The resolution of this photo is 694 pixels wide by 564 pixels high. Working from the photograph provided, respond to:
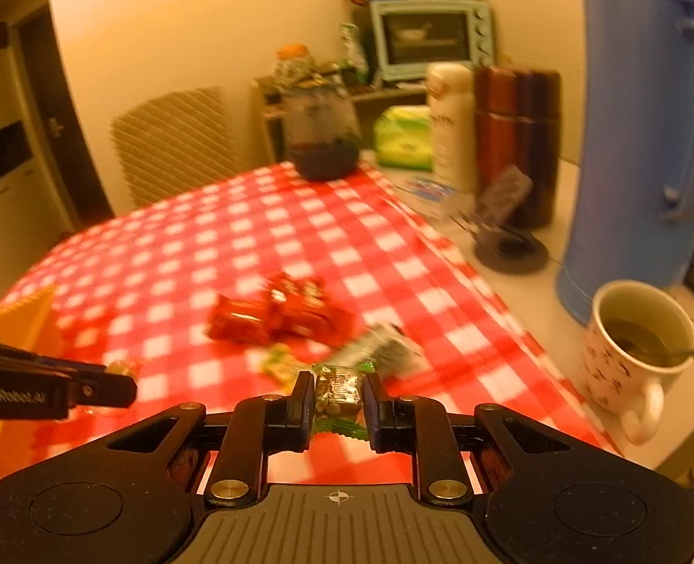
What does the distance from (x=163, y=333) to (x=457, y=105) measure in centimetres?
46.2

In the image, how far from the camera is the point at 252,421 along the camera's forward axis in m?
0.081

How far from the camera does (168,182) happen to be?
1.187m

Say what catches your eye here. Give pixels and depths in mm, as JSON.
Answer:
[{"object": "green-wrapped candy", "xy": [337, 389], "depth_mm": 133}]

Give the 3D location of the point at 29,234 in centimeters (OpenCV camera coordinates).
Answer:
(-245.8, -39.2, 208.6)

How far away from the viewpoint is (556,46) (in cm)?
83.0

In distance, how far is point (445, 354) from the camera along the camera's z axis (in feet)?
0.952

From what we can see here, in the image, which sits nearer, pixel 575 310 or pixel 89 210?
pixel 575 310

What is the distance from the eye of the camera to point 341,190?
0.576 metres

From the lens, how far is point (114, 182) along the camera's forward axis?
1.330 meters

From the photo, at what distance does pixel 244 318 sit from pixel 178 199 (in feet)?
1.584

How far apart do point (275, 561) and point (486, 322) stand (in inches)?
11.86

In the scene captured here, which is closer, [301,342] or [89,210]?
[301,342]

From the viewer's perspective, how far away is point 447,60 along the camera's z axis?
1.139 metres

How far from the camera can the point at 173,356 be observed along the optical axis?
1.083ft

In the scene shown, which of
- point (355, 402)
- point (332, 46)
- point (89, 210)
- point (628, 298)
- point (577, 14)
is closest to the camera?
point (355, 402)

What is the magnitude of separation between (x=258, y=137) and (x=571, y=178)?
3.962 feet

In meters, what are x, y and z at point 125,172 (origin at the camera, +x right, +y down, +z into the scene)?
(-0.780, -0.393, 1.109)
